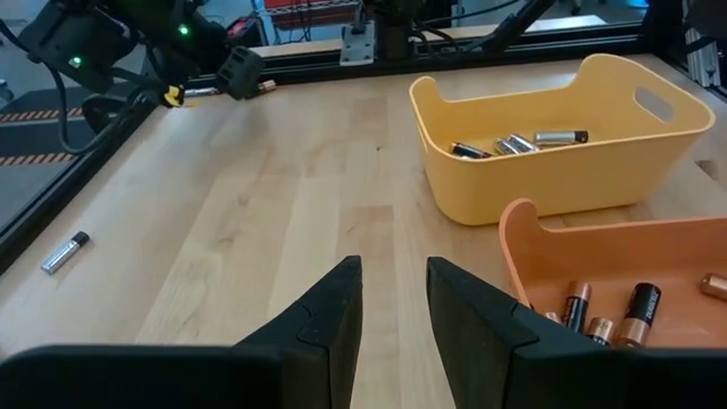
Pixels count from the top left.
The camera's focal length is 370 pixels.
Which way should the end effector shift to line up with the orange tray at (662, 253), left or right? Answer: Right
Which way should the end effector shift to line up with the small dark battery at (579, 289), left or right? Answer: Right
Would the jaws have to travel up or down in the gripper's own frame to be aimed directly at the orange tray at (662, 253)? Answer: Down
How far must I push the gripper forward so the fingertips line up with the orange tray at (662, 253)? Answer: 119 millimeters
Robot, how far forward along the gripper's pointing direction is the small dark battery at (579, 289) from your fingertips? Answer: 110 millimeters
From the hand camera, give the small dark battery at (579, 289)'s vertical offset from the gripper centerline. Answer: 75 millimeters down
